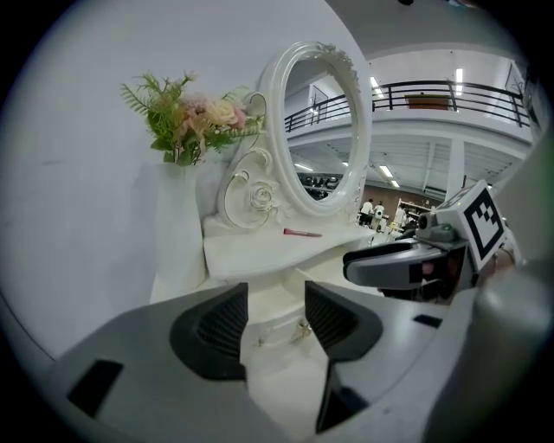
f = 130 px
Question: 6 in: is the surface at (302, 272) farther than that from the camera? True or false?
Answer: true

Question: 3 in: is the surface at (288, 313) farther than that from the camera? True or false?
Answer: true

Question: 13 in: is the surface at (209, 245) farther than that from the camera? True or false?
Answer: false

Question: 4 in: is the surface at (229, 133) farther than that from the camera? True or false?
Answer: true

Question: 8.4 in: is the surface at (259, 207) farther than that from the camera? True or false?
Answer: true

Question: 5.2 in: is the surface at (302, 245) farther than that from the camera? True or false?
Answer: true

